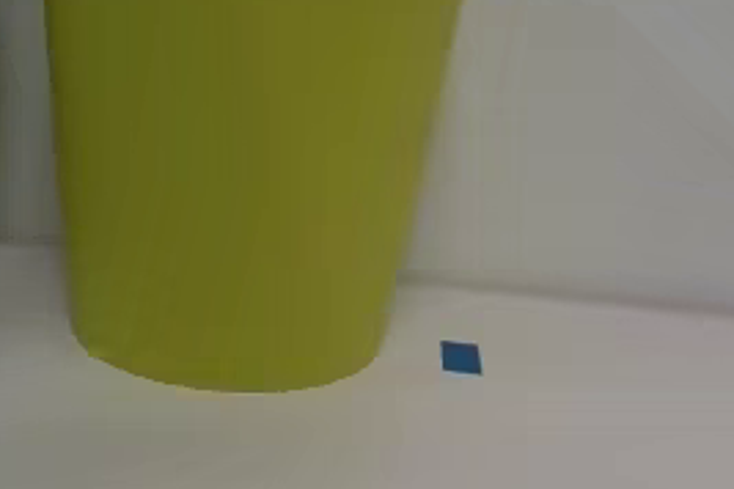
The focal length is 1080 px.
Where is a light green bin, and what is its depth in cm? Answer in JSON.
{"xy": [246, 78], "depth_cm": 41.6}
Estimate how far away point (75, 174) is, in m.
0.475
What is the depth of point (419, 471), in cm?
42.7
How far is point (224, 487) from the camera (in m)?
0.406
